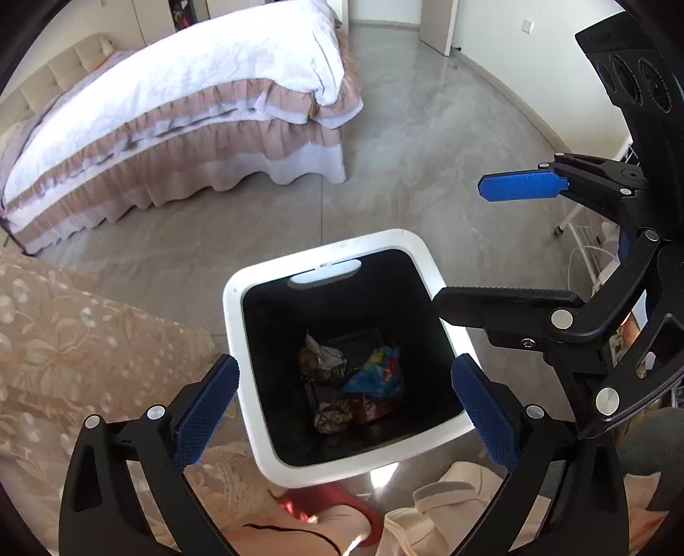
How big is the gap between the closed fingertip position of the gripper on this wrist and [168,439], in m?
0.092

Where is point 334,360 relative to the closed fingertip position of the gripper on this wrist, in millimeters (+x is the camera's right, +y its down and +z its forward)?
(-15, 87, 296)

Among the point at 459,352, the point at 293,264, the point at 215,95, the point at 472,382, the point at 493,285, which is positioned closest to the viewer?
the point at 472,382

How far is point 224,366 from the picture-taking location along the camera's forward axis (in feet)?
0.307

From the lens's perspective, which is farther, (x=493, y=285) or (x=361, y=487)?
(x=493, y=285)

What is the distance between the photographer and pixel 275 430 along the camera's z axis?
0.205m

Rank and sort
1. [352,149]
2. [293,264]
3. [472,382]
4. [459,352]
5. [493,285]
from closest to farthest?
[472,382], [459,352], [293,264], [493,285], [352,149]

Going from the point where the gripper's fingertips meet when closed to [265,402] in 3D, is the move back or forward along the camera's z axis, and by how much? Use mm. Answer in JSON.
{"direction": "forward", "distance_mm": 79}

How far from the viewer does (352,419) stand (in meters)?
0.398

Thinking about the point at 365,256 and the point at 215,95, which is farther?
the point at 215,95

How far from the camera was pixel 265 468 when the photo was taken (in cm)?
16.7

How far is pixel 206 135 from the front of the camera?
49.0 cm

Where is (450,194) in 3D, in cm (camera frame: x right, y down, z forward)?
(30.8, -26.5, 68.0)

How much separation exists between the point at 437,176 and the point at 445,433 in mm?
727

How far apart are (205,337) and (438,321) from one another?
0.432 meters

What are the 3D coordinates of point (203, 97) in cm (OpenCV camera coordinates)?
(-28.9, -38.9, 38.0)

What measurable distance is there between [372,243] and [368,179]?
1.691ft

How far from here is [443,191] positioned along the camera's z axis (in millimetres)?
684

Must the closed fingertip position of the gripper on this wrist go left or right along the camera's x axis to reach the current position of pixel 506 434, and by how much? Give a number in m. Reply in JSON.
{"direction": "right", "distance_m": 0.049}

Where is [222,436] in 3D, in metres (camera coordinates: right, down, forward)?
(-0.241, 0.299, 0.425)

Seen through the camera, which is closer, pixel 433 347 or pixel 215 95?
pixel 433 347

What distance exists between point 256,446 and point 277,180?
2.113ft

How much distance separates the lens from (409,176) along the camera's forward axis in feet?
2.331

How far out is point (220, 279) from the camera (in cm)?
57.8

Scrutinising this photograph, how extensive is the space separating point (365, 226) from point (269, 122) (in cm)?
33.6

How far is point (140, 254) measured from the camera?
0.624 meters

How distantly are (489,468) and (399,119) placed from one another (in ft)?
3.719
